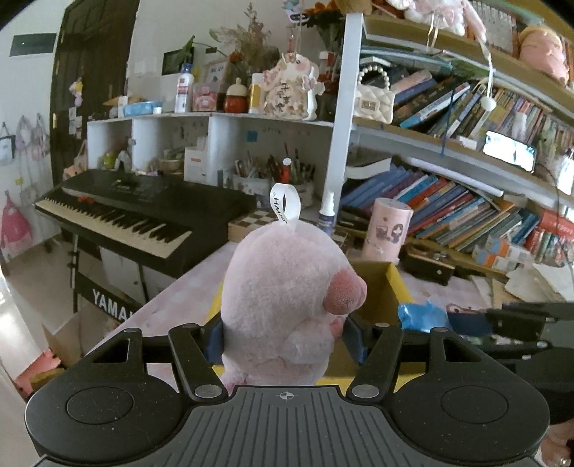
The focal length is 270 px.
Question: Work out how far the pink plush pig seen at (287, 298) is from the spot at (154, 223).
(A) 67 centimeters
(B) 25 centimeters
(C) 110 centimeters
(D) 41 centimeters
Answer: (A) 67 centimeters

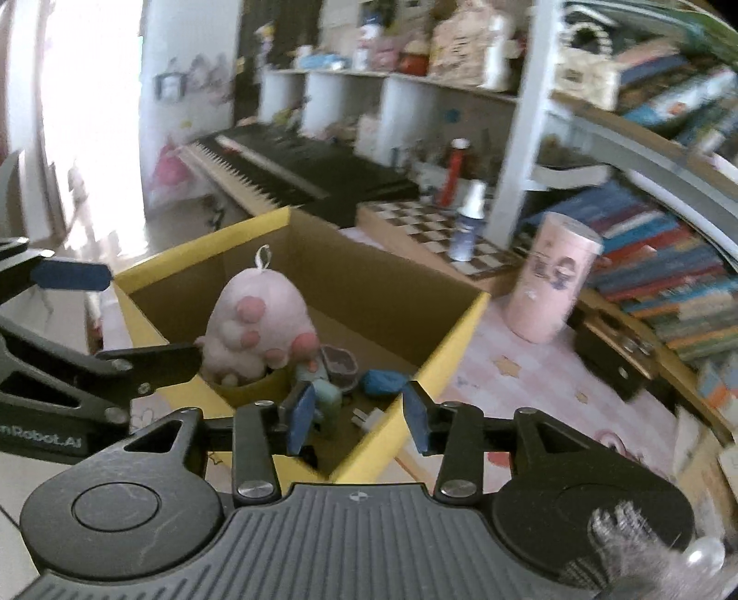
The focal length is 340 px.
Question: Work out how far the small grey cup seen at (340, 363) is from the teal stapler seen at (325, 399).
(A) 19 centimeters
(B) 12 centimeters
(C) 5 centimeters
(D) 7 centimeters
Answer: (D) 7 centimeters

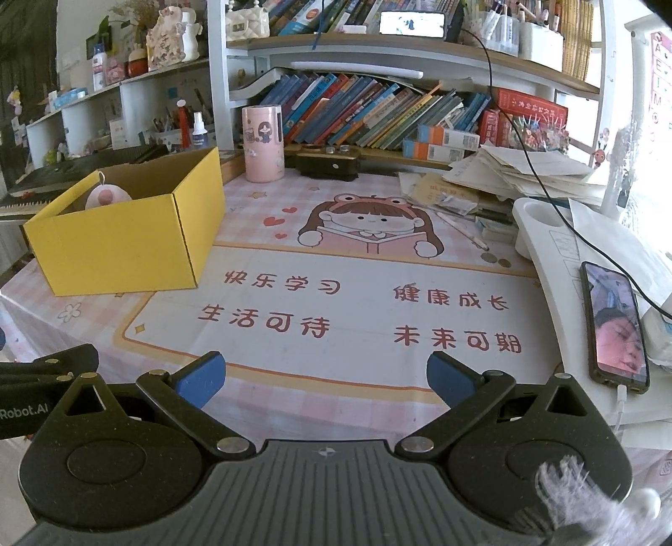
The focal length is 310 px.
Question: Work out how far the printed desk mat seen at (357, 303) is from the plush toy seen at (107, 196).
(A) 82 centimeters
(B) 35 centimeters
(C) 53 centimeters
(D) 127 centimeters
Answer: (B) 35 centimeters

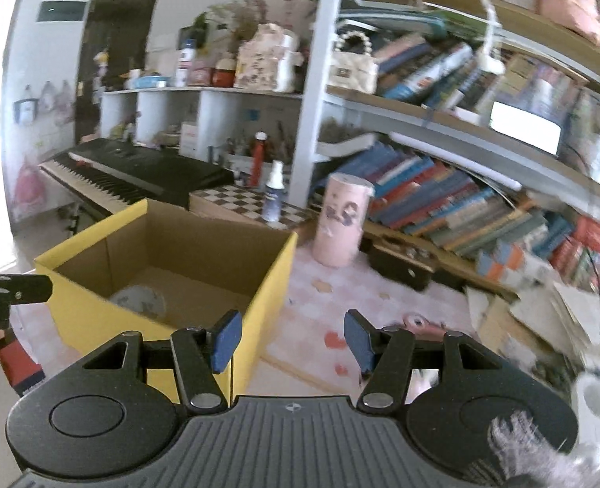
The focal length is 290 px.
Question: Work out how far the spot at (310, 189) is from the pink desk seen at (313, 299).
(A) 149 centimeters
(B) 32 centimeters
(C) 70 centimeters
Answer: (B) 32 centimeters

